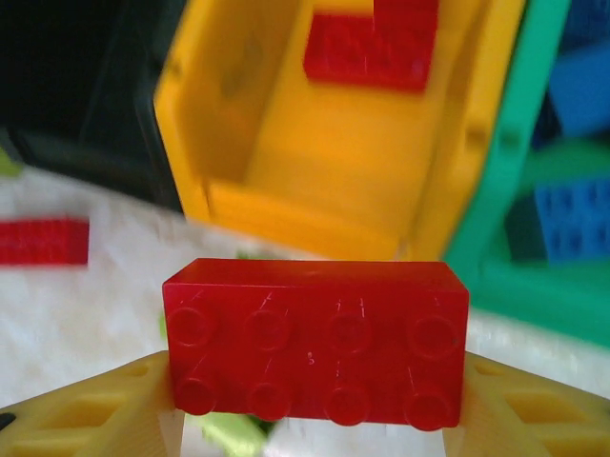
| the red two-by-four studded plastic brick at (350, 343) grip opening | 1.4in |
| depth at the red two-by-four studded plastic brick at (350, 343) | 3.1in |
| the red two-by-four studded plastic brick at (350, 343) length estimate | 2.5in |
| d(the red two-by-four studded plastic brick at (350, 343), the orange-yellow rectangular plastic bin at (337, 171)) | 5.5in |
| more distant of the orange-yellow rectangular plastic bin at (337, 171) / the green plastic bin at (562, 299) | the orange-yellow rectangular plastic bin |
